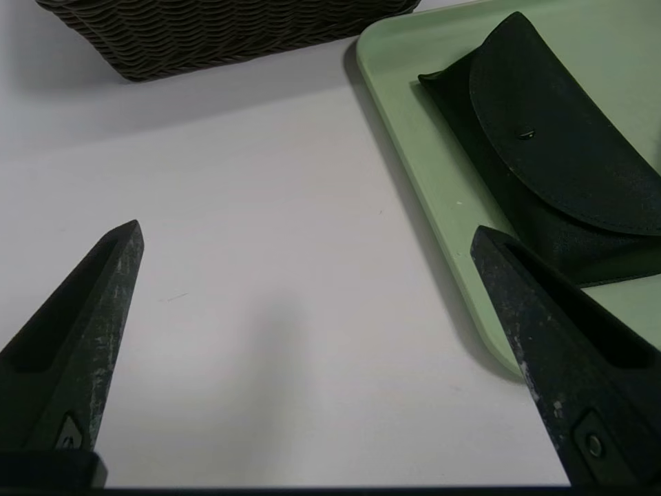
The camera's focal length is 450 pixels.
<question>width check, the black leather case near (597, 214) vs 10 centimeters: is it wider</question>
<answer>no</answer>
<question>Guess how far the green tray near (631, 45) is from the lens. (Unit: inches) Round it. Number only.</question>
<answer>12</answer>
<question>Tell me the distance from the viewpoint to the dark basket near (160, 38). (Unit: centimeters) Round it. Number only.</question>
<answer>29</answer>
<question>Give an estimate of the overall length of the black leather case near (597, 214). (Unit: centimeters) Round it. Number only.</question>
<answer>16</answer>
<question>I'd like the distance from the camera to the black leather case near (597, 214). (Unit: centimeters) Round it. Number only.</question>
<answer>22</answer>
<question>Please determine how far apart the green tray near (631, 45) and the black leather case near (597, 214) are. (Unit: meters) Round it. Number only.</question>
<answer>0.19</answer>
